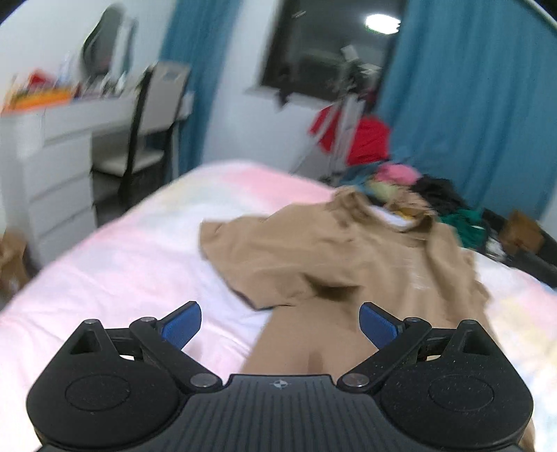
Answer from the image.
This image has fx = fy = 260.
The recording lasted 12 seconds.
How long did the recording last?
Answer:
The recording lasted 12 seconds.
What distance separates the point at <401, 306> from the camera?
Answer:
Around 295 mm.
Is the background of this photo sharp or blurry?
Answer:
The background is blurry.
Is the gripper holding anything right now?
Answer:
No, the black gripper fingers are apart with nothing held between them.
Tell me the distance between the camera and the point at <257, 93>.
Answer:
It's 1480 mm away.
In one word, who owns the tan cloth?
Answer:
Unknown
